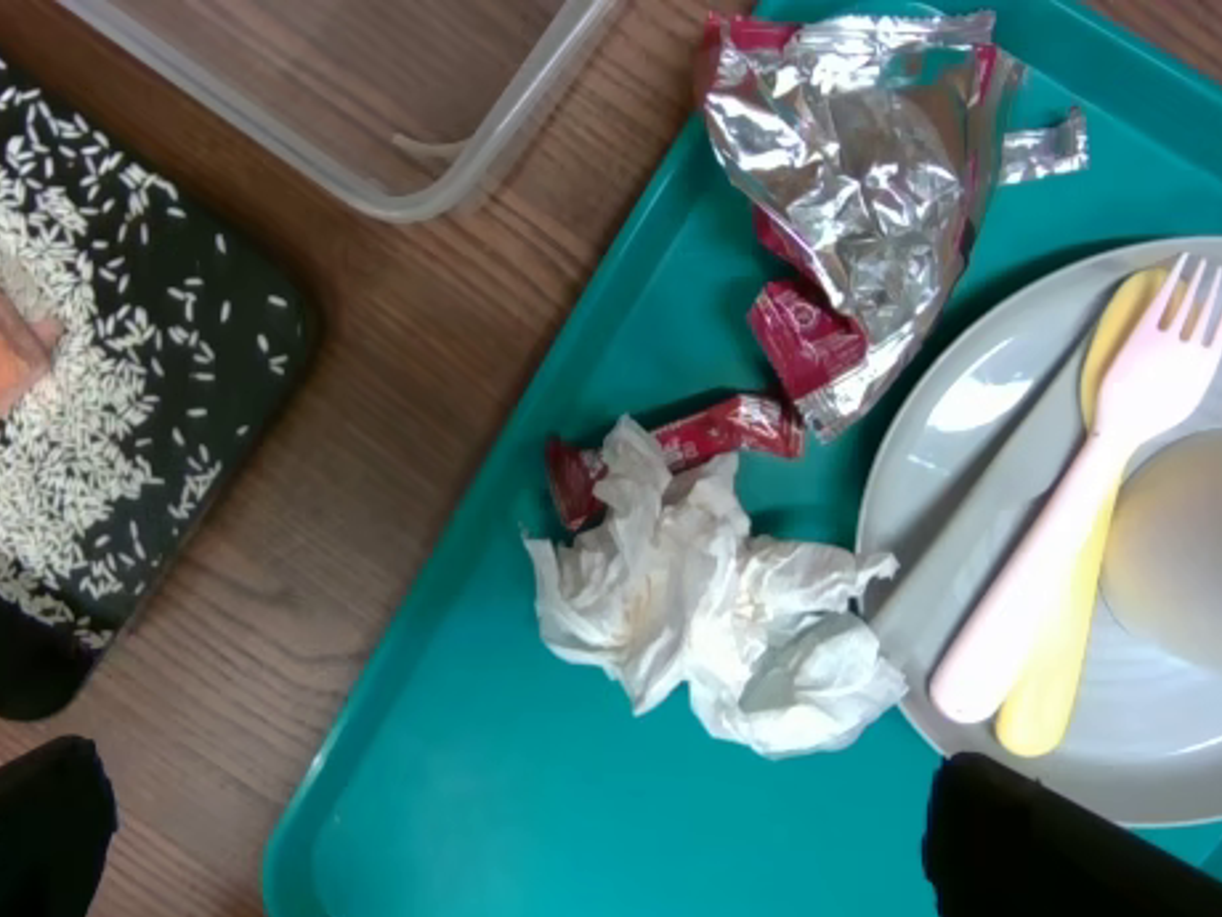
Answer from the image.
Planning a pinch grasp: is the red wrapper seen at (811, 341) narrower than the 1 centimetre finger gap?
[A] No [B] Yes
[A] No
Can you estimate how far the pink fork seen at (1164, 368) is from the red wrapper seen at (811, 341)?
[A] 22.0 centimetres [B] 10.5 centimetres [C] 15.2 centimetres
[B] 10.5 centimetres
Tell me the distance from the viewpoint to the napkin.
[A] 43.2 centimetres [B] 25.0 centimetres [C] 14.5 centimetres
[B] 25.0 centimetres
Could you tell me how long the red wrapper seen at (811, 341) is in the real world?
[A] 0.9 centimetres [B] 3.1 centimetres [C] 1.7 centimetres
[B] 3.1 centimetres
